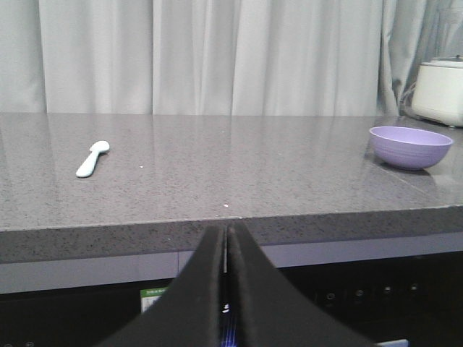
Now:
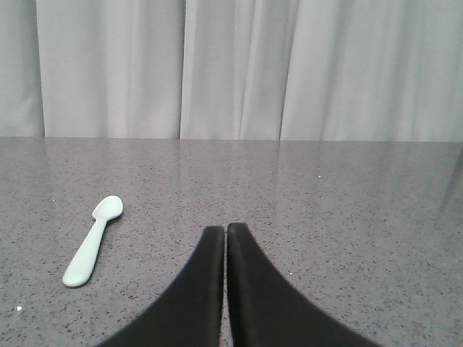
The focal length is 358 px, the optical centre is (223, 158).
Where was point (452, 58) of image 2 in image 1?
[362, 51]
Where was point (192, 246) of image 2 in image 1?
[153, 164]
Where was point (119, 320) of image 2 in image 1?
[109, 187]
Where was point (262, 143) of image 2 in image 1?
[216, 117]
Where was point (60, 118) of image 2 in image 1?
[58, 98]
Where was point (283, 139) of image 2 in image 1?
[233, 114]
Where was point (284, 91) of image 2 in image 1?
[233, 77]
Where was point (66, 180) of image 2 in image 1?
[68, 136]
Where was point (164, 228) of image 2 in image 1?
[136, 157]
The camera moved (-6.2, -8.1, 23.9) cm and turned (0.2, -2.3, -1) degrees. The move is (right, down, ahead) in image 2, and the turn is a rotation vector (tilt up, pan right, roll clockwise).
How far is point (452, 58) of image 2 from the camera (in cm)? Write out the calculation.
Same point in image 1: (362, 51)
Lens distortion: small
With the camera's turn undone = (362, 51) rotated by (-0.2, 2.3, 1) degrees = (381, 53)
Shift in x = 381 − 452 = -71 px
Pixels from centre = 381 − 223 = 158 px
Depth = (focal length × move right − pixels from centre × move ahead) / shift = (358 × (-6.2) − 158 × 23.9) / (-71) = (-2219.6 − 3776.2) / (-71) = -5995.8 / (-71) = 84.4 cm
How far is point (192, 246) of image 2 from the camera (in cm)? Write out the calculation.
Same point in image 1: (153, 164)
Lens distortion: small
With the camera's turn undone = (153, 164) rotated by (-0.2, 2.3, 1) degrees = (168, 164)
Shift in y = 164 − 246 = -82 px
Pixels from centre = 164 − 158 = 6 px
Depth = (focal length × move down − pixels from centre × move ahead) / shift = (358 × (-8.1) − 6 × 23.9) / (-82) = (-2899.8 − 143.4) / (-82) = -3043.2 / (-82) = 37.1 cm
